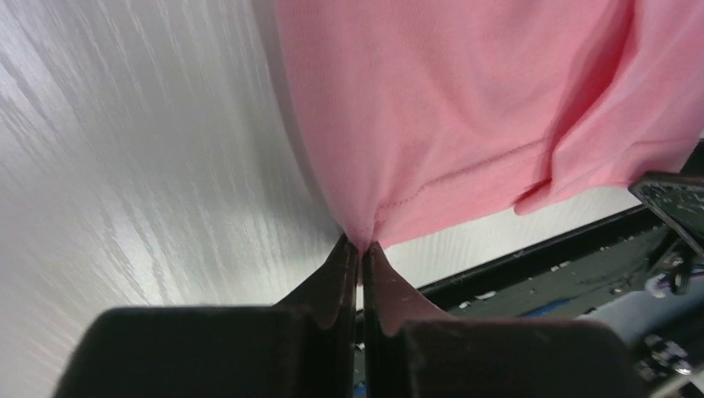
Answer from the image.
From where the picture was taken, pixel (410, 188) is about 0.139 m away.
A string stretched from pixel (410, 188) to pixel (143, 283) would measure 0.102 m.
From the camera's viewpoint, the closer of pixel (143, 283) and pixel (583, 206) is pixel (143, 283).
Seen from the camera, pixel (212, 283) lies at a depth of 0.137 m.
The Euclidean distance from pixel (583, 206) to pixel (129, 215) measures 0.231 m.
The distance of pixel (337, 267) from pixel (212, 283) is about 0.060 m.
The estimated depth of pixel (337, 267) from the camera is 0.107 m.
